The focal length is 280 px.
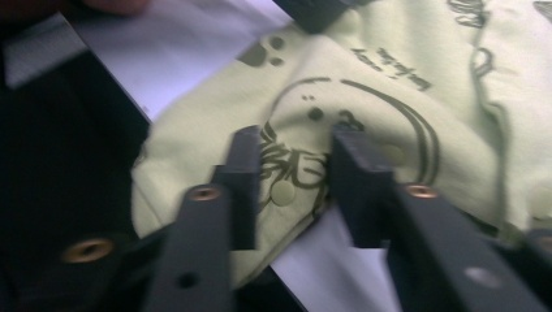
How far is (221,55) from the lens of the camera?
15.3cm

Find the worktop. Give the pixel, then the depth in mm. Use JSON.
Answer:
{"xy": [80, 161], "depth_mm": 135}

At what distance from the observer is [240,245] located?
0.270 feet

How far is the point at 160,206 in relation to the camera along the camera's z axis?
0.331ft

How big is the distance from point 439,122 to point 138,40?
0.161 meters

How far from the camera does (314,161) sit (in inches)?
3.81

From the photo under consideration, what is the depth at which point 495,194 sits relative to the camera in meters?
0.081

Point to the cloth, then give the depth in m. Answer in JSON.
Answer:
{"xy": [392, 98], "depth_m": 0.094}

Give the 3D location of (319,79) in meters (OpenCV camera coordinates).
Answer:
(0.016, -0.027, 0.101)

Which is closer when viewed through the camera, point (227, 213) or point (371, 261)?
point (227, 213)

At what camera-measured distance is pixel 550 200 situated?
0.269 ft

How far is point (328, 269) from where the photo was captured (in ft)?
0.346

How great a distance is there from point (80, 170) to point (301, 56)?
117mm

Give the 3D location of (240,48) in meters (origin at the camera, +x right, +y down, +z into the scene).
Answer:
(-0.019, -0.058, 0.154)

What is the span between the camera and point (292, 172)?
0.315 feet

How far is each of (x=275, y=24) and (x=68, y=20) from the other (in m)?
0.134

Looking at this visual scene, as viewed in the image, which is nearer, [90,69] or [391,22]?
[391,22]

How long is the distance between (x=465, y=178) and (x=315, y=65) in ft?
0.205

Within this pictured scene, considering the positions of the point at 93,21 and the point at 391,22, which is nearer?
the point at 391,22
